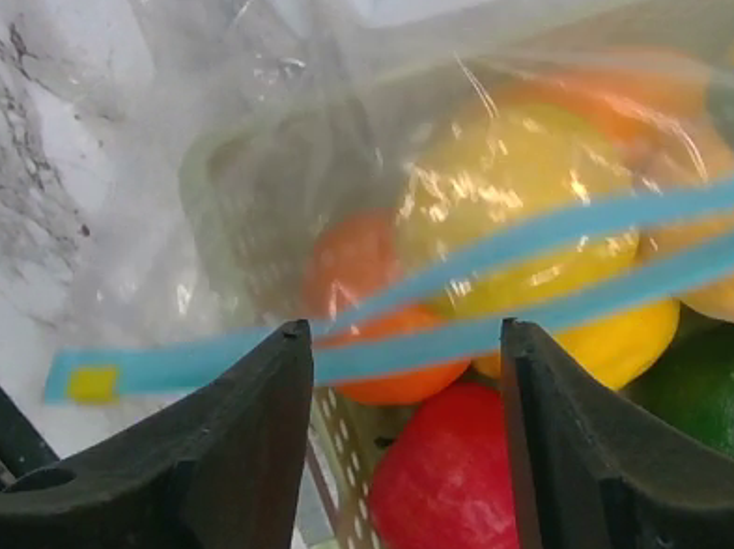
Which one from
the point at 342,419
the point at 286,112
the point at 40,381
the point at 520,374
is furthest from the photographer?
the point at 40,381

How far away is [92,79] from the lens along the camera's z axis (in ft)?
1.07

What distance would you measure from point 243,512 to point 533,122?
15.4cm

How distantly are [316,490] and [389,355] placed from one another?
58mm

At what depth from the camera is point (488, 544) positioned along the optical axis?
26.0cm

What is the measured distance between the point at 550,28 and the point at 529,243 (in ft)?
0.28

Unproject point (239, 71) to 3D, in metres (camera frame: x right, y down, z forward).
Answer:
(-0.055, -0.089, 0.323)

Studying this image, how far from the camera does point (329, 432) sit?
29.0 centimetres

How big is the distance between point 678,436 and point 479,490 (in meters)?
0.18

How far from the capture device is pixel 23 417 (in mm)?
347

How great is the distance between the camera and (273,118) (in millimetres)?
243

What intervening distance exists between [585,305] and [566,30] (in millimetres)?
94

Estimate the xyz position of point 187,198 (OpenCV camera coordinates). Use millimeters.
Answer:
(-58, -25, 247)

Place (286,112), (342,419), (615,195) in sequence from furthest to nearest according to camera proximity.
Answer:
(342,419) > (286,112) > (615,195)

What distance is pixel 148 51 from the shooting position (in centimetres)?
32.4

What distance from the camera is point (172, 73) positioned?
324 mm

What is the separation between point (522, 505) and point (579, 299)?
0.11m

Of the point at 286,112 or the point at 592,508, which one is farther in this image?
the point at 286,112

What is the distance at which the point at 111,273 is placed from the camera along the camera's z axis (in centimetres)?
33.5

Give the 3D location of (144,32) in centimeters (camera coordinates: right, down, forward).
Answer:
(-9.6, -10.5, 32.3)

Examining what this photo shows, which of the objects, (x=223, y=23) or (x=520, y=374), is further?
(x=223, y=23)

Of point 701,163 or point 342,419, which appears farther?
point 342,419

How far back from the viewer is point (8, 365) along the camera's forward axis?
13.46 inches
